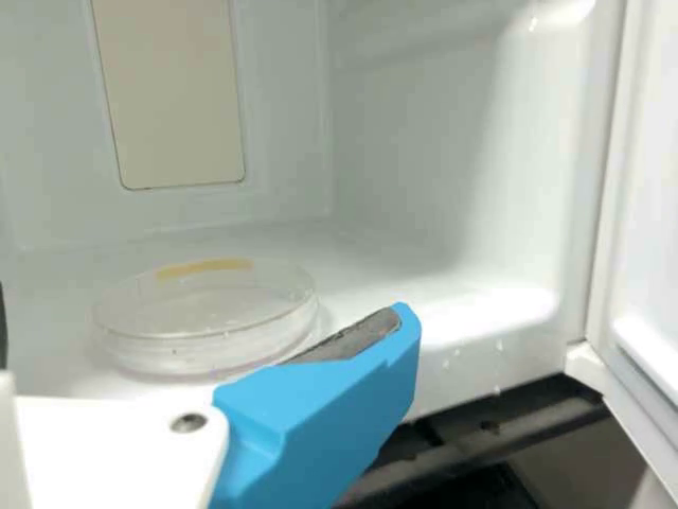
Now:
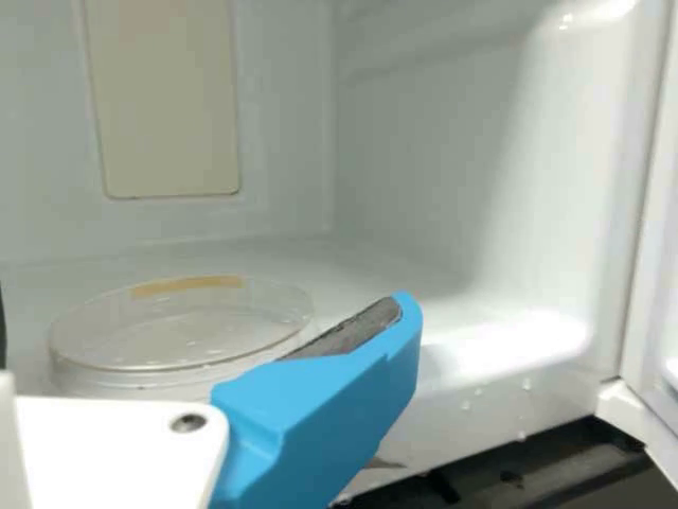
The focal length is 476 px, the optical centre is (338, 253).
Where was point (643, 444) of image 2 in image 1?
[602, 396]
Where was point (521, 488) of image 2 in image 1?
[498, 434]
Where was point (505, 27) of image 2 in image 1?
[483, 27]
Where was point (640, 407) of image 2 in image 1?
[601, 365]
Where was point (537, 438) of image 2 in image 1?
[511, 391]
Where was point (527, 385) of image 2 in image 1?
[499, 346]
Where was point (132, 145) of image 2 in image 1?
[145, 140]
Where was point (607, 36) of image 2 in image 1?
[567, 39]
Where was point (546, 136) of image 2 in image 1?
[518, 127]
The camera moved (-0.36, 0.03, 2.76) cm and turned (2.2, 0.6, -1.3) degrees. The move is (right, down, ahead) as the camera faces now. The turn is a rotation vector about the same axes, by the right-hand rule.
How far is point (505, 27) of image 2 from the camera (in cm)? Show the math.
In image 1: (483, 27)
Lens distortion: small
With the camera's turn undone = (483, 27) rotated by (-2.2, -0.6, 1.3) degrees = (480, 53)
Disparity in y = 53 - 27 = 26 px
Pixels from centre = 53 - 253 = -200 px
Depth = (focal length * move down - pixels from centre * move ahead) / disparity = (476 * 0.03 - (-200) * 2.76) / 26 = (14.28 - (-552)) / 26 = 566.28 / 26 = 21.8 cm
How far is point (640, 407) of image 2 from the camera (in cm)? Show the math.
In image 1: (601, 365)
Lens distortion: small
With the camera's turn undone = (601, 365) rotated by (-2.2, -0.6, 1.3) degrees = (594, 390)
Disparity in x = 594 - 640 = -46 px
Pixels from centre = 594 - 338 = 256 px
Depth = (focal length * move right - pixels from centre * move ahead) / disparity = (476 * (-0.36) - 256 * 2.76) / (-46) = (-171.36 - 706.56) / (-46) = -877.92 / (-46) = 19.1 cm
